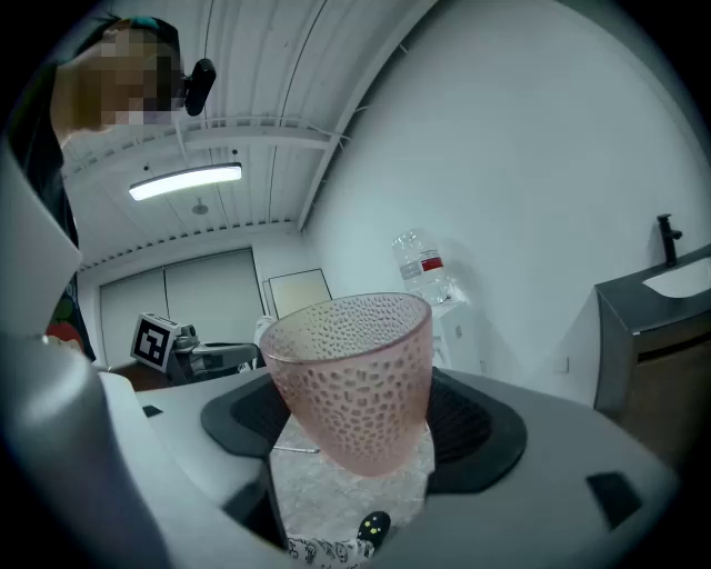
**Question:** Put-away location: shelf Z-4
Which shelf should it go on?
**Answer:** Z-4

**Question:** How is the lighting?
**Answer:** dim, with a cool tint

**Question:** which one is more distant point [328, 345] or point [506, 237]
**Answer:** Point [506, 237]

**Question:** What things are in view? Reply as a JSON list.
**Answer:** ["cup", "gripper", "person", "water bottle", "ceiling light", "faucet", "sink", "fiducial marker", "shoe"]

**Question:** Now find how far point [444, 295] is from the pink dimpled cup @ [353, 382]. Answer in cm.
**Answer:** About 93.5 centimetres

**Question:** When you look at this photo, can you tell me which of the two, the pink dimpled cup @ [353, 382] or point [329, 338], is positioned farther away from the camera that took it?
**Answer:** Point [329, 338]

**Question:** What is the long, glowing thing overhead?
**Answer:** a ceiling light

